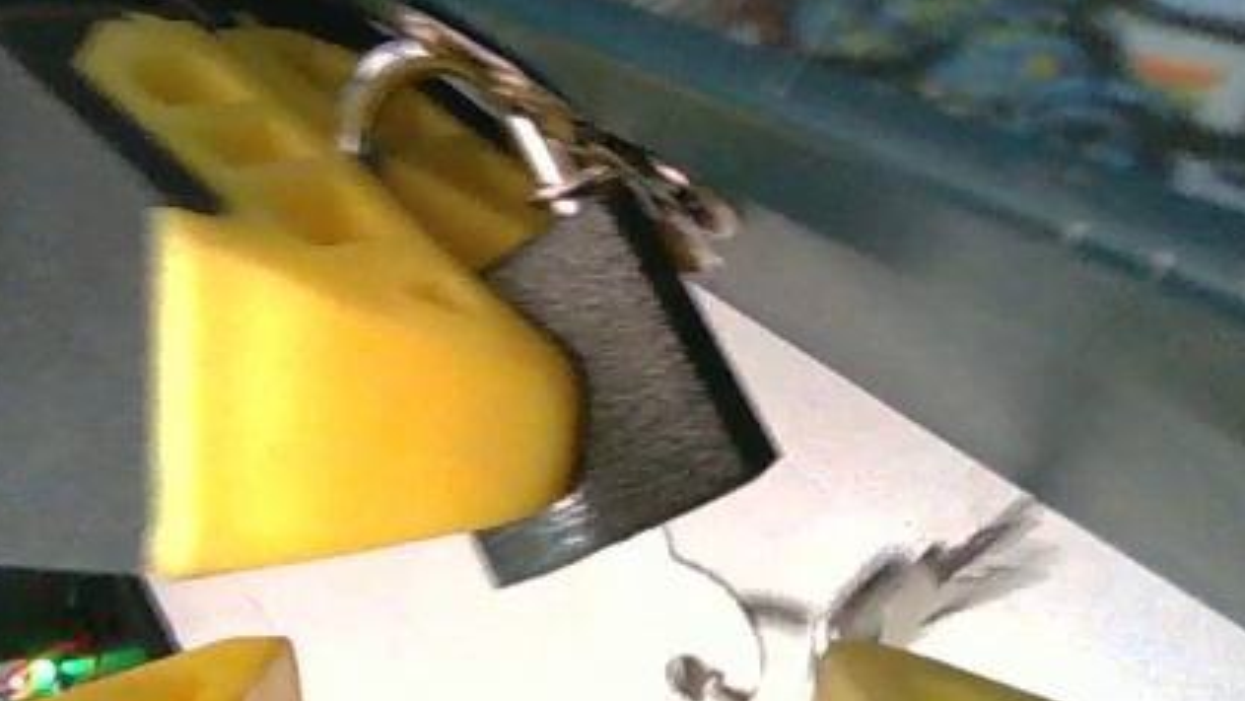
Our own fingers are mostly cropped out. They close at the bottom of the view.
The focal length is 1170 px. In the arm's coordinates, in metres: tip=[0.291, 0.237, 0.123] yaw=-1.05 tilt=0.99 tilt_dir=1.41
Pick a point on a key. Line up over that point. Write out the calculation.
Key: at (918, 593)
Where the gripper would land: (1155, 564)
Error right in the picture ≈ -0.039 m
Error up in the picture ≈ -0.009 m
Picture right, in the arm's axes = (cos(yaw), sin(yaw)) = (cos(-1.05), sin(-1.05)) = (0.498, -0.867)
Picture up, in the arm's axes = (-sin(yaw), cos(yaw)) = (0.867, 0.498)
Move = error right × picture right + error up × picture up = -0.039 × (0.498, -0.867) + (-0.009) × (0.867, 0.498) = (-0.027, 0.029) m
Target = tip + move = (0.291, 0.237) + (-0.027, 0.029) = (0.264, 0.266) m
Length of the move = √((-0.027)² + 0.029²) = 0.040 m
Lined up to begin with (within 0.02 m)? 0.040 ≥ 0.02, so no
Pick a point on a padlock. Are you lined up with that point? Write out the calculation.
Padlock: at (607, 385)
Where the gripper would land: (1155, 564)
Error right in the picture ≈ -0.003 m
Error up in the picture ≈ 0.025 m
Picture right, in the arm's axes = (cos(yaw), sin(yaw)) = (cos(-1.05), sin(-1.05)) = (0.498, -0.867)
Picture up, in the arm's axes = (-sin(yaw), cos(yaw)) = (0.867, 0.498)
Move = error right × picture right + error up × picture up = -0.003 × (0.498, -0.867) + 0.025 × (0.867, 0.498) = (0.020, 0.015) m
Target = tip + move = (0.291, 0.237) + (0.020, 0.015) = (0.311, 0.252) m
Length of the move = √(0.020² + 0.015²) = 0.025 m
Lined up (within 0.02 m)? 0.025 ≥ 0.02, so no
